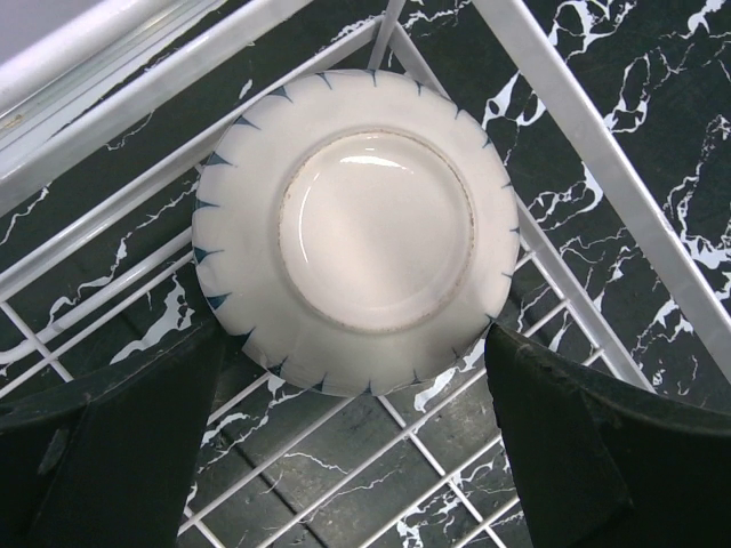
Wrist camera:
A straight line from the white bowl @ [356, 214] to the dish rack @ [34, 156] would be 16.2 cm long.
The estimated width of the white bowl @ [356, 214] is 9.6 cm.
Relative to the camera, the white bowl @ [356, 214] sits at a depth of 12.5 cm.
